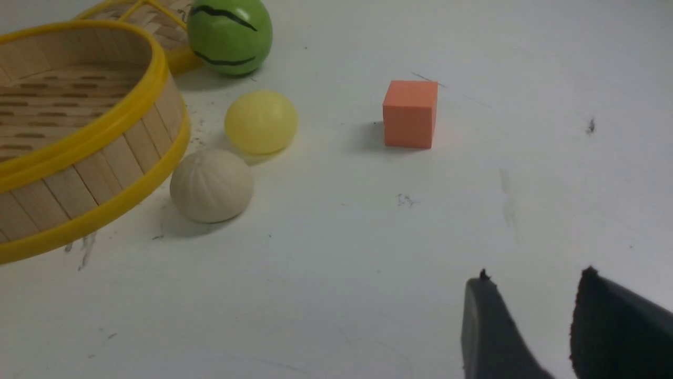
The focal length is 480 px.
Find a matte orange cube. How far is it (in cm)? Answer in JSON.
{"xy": [410, 103], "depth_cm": 32.8}
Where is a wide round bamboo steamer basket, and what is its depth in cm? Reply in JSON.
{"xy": [61, 87], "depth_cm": 41.3}
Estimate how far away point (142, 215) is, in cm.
32.6
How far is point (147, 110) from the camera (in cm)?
32.2
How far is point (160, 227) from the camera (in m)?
0.316
